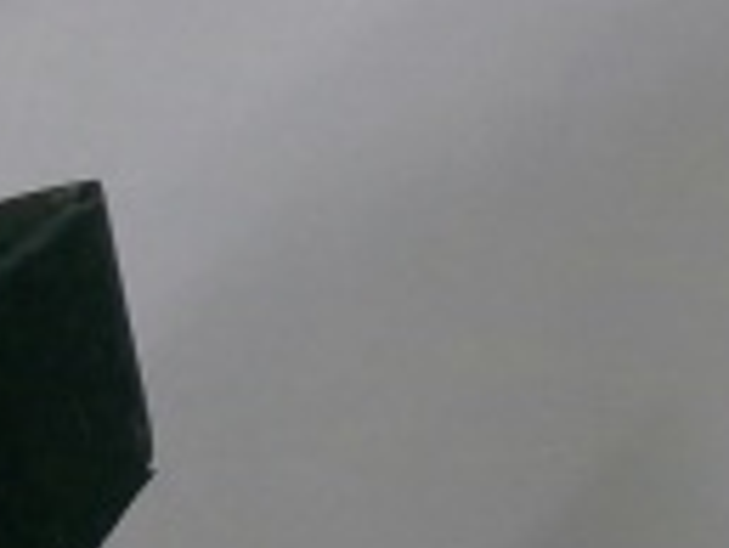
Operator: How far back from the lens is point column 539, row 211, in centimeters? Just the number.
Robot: 15.9
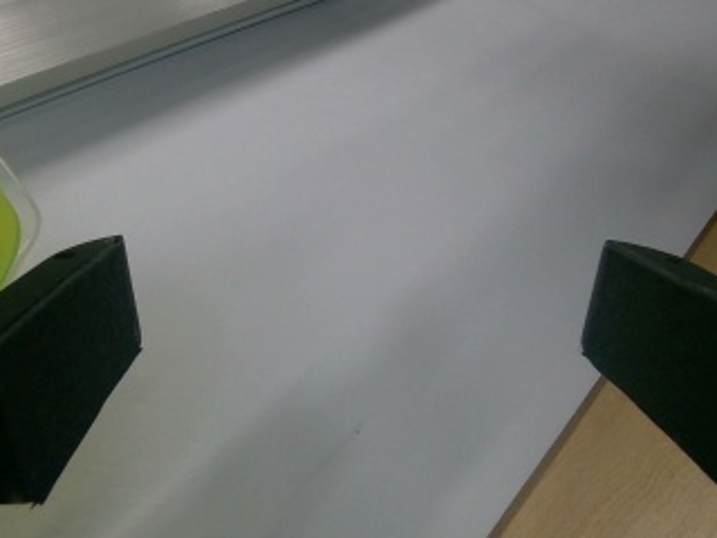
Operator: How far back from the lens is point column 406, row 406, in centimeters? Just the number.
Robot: 15.3
